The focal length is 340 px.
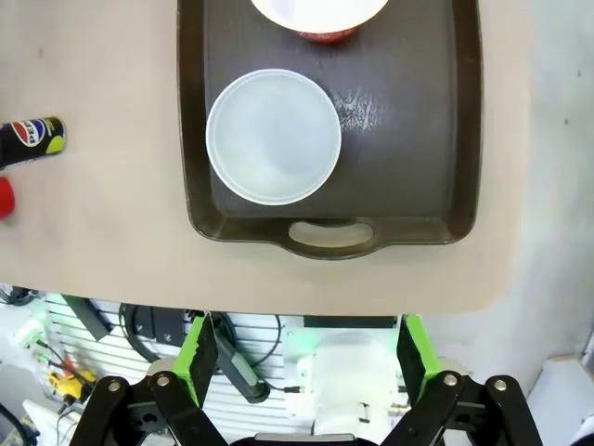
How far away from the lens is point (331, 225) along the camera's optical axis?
13.49 inches

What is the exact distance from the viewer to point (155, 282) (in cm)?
39.3

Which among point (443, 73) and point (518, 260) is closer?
point (443, 73)

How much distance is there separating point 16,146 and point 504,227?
0.54 meters

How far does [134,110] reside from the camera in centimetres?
32.5

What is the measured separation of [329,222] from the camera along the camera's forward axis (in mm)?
343

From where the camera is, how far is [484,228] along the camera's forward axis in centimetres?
33.5

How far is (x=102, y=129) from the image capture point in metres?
0.34

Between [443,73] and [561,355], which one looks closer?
[443,73]

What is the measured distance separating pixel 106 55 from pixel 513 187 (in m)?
0.48

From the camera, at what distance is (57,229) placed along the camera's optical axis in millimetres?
385

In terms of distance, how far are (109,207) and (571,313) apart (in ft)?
6.62

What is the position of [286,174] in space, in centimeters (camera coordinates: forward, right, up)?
(31.9, -1.5, 5.4)

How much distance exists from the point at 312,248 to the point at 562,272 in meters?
1.61

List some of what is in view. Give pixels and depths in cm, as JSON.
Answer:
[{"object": "worktop", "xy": [94, 232], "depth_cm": 38.0}, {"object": "can", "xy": [31, 140], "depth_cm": 27.8}]

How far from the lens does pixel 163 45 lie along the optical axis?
0.981 ft

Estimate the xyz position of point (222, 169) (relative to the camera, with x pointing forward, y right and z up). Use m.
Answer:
(0.286, -0.070, 0.054)
